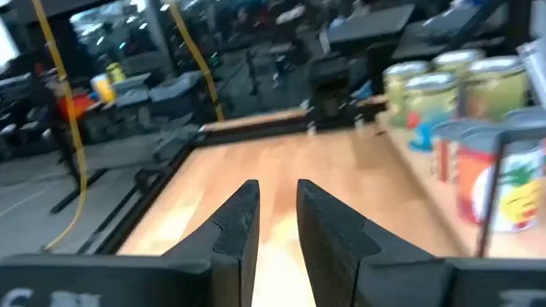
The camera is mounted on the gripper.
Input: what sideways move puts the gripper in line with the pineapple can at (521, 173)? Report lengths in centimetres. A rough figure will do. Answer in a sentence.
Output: Measured sideways from the fingers, the position of the pineapple can at (521, 173) is 23 centimeters right.
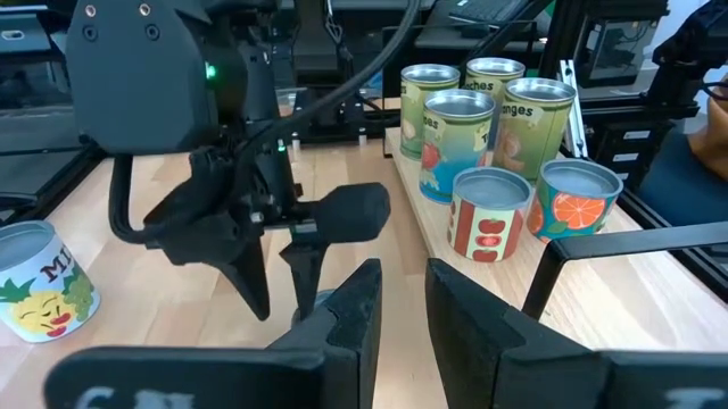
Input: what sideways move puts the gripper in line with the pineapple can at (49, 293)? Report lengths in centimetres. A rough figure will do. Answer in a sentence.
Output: Measured sideways from the fingers, the position of the pineapple can at (49, 293) is 27 centimeters left.
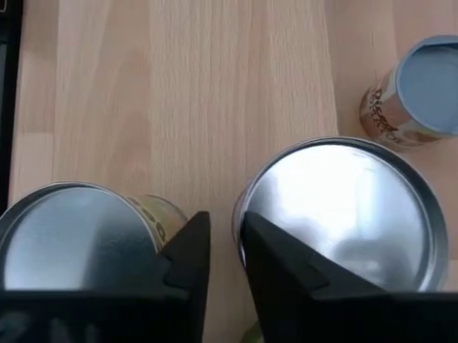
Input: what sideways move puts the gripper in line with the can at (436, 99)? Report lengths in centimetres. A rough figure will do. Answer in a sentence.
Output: Measured sideways from the fingers, the position of the can at (436, 99) is 13 centimeters right.
